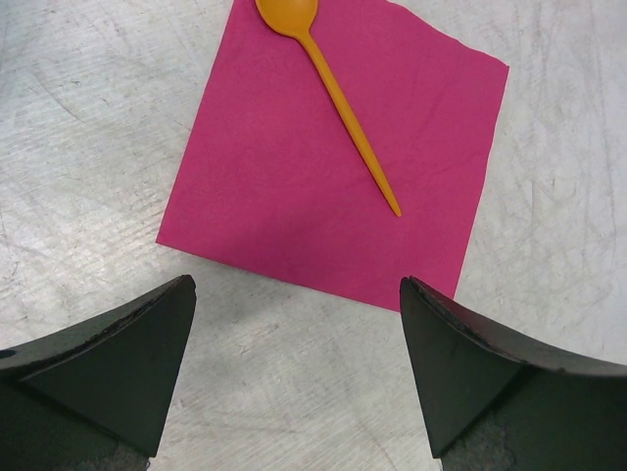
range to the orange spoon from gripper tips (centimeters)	18
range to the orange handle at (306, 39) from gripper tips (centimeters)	17
